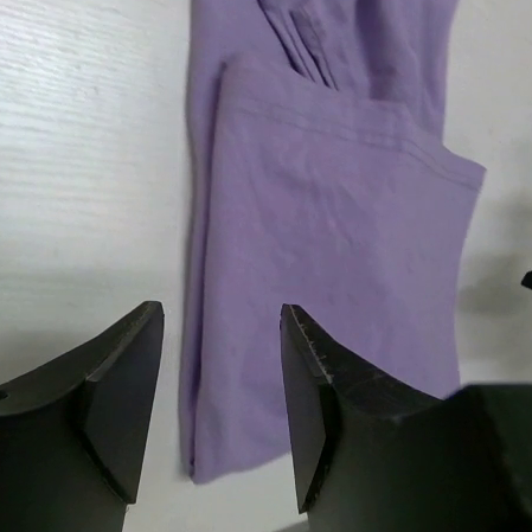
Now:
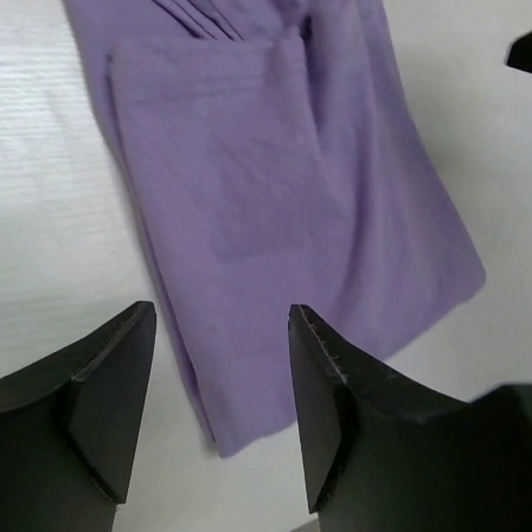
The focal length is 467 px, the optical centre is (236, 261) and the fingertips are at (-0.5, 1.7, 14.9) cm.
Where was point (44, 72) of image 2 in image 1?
[155, 33]
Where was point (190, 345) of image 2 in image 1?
[207, 361]
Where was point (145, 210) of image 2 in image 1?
[213, 214]
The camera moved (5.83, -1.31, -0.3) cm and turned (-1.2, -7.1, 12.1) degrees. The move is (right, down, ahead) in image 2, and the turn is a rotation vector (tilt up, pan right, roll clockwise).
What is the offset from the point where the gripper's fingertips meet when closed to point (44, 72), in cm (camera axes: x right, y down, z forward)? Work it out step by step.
Same point in image 1: (155, 33)
Lens distortion: small
With the camera's turn undone = (155, 33) rotated by (1.2, 7.1, -12.1) degrees = (166, 41)
Disparity in x = 166 - 44 = 122 px
Pixels from centre = 166 - 236 = -70 px
Depth = (focal length * move right - pixels from centre * move ahead) / disparity = (467 * 5.83 - (-70) * (-0.3)) / 122 = (2722.61 - 21) / 122 = 2701.61 / 122 = 22.1 cm
Right of the camera = (x - centre x) * depth / focal length = (44 - 236) * 22.1 / 467 = -9.1 cm
Down from the camera = (y - centre y) * depth / focal length = (72 - 261) * 22.1 / 467 = -8.9 cm
Offset = (right, down, depth) - fingertips = (-9.1, -8.9, 22.1) - (-0.5, 1.7, 14.9) = (-8.6, -10.6, 7.2) cm
Between the fingers? no
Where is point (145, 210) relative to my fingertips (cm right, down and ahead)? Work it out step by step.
Same point in image 1: (213, 214)
Lens distortion: small
With the camera's turn undone = (213, 214) rotated by (1.2, 7.1, -12.1) degrees = (260, 204)
Disparity in x = 260 - 145 = 115 px
Pixels from centre = 260 - 236 = 24 px
Depth = (focal length * move right - pixels from centre * move ahead) / disparity = (467 * 5.83 - 24 * (-0.3)) / 115 = (2722.61 - (-7.2)) / 115 = 2729.81 / 115 = 23.7 cm
Right of the camera = (x - centre x) * depth / focal length = (145 - 236) * 23.7 / 467 = -4.6 cm
Down from the camera = (y - centre y) * depth / focal length = (210 - 261) * 23.7 / 467 = -2.6 cm
Offset = (right, down, depth) - fingertips = (-4.6, -2.6, 23.7) - (-0.5, 1.7, 14.9) = (-4.1, -4.3, 8.8) cm
Between the fingers? no
